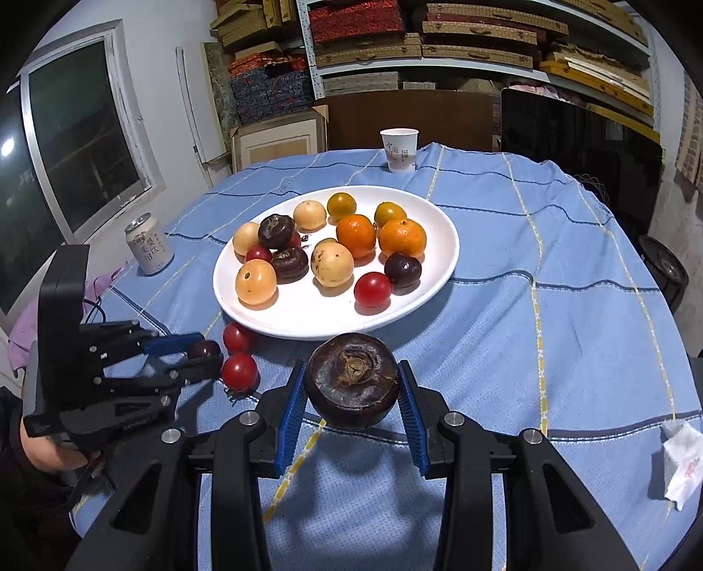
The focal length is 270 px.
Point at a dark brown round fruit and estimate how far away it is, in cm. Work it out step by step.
Position in the image: (352, 385)
Edge pixels: (311, 402), (394, 360)
Size in pixels = sqrt((394 - 311)**2 + (402 - 360)**2) = 93 px
Physical size ~ 3.9 cm
Depth = focal length * physical size / size in pixels = 270 * 3.9 / 93 = 11.3 cm
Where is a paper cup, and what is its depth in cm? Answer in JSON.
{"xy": [399, 141], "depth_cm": 43.0}
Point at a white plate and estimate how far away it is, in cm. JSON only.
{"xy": [303, 312], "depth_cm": 24.0}
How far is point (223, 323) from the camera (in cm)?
25.2
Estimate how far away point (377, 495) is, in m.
0.131
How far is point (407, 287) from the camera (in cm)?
24.0
